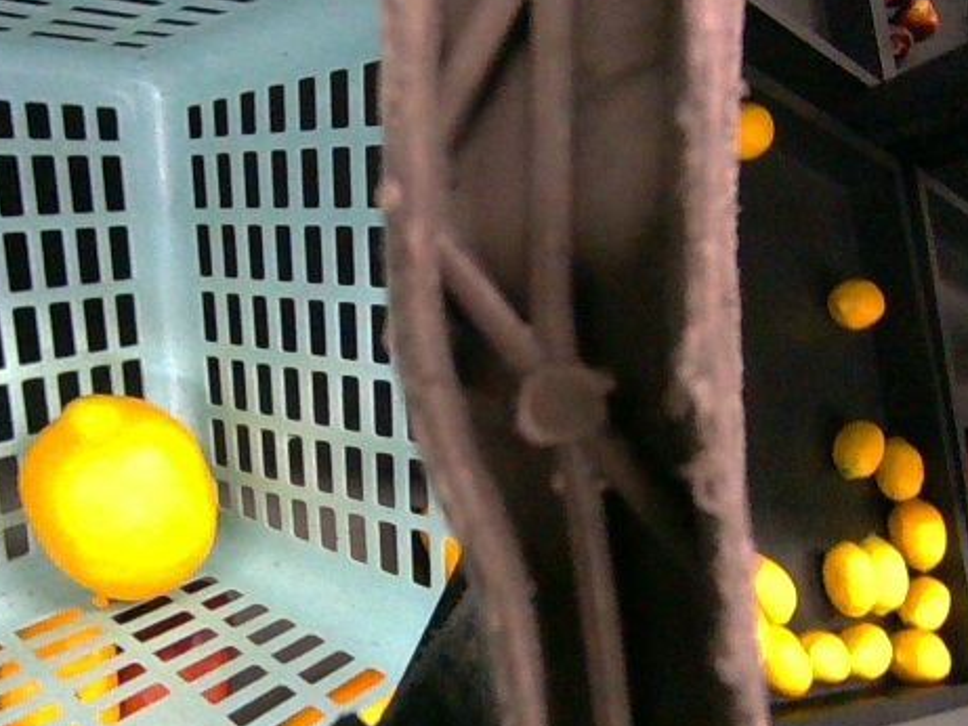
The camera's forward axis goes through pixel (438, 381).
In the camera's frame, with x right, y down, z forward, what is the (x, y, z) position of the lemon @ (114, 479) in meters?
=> (-0.107, 0.033, 0.276)
